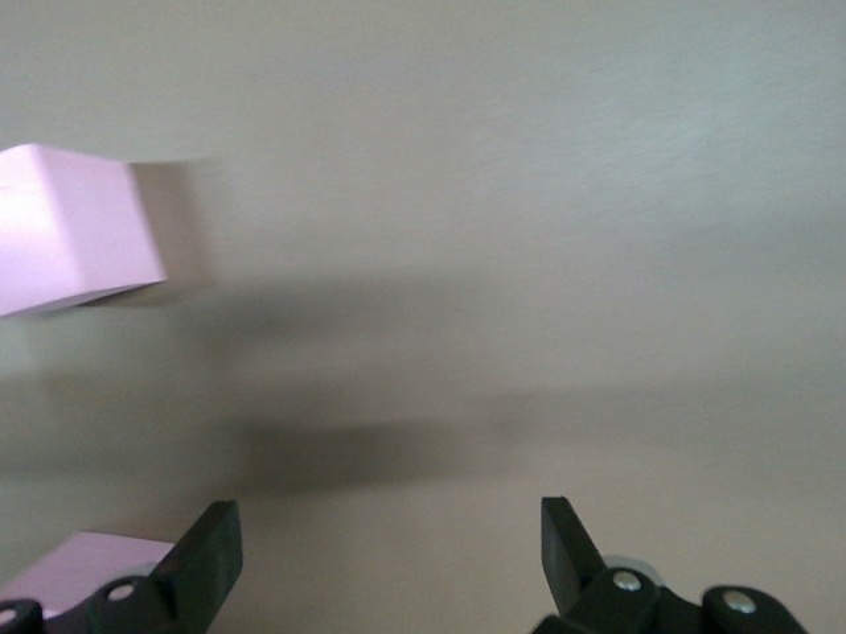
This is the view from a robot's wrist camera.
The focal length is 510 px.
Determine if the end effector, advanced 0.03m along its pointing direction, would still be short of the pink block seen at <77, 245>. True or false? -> True
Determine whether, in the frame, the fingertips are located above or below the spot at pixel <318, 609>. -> Above
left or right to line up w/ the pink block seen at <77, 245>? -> left
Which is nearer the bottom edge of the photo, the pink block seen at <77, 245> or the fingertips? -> The fingertips
